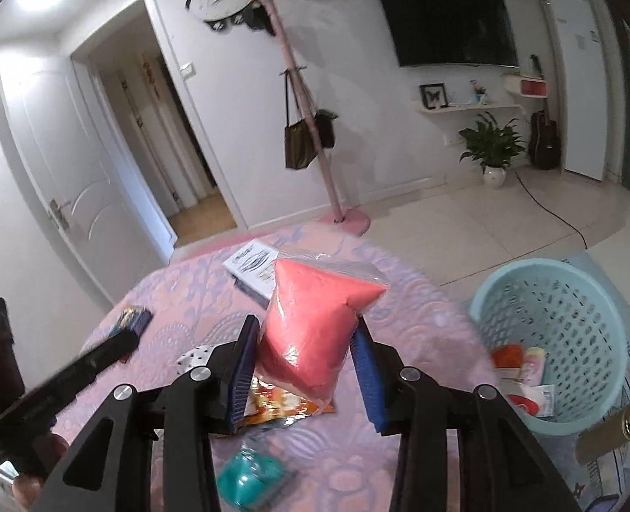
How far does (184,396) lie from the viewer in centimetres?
6.0

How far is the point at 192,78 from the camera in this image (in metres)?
1.273

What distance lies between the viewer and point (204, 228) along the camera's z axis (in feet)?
8.154

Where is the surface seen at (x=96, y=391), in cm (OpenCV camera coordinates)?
(-30.6, 19.0, 24.3)

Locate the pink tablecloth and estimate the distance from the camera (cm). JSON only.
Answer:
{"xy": [350, 477], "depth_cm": 13.6}

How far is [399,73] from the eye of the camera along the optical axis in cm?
135.0

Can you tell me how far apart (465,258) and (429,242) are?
242mm

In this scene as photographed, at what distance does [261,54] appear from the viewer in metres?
1.225

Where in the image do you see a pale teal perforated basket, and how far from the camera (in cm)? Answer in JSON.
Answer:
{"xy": [502, 307], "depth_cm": 35.3}

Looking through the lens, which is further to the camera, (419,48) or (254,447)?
(419,48)

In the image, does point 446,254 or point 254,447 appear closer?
point 254,447

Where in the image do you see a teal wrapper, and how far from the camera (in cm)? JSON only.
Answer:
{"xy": [251, 477], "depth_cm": 12.9}

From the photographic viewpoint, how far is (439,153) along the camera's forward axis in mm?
1686

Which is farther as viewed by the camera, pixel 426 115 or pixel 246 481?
pixel 426 115

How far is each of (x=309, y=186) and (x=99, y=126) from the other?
1.788 metres

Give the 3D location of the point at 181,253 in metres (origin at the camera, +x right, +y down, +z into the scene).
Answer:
(-1.233, -0.029, 2.249)

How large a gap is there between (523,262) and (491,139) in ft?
5.245

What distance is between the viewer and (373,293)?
10.7 centimetres

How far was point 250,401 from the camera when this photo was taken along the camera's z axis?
0.634 ft

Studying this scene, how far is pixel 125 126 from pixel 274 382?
351.6 cm
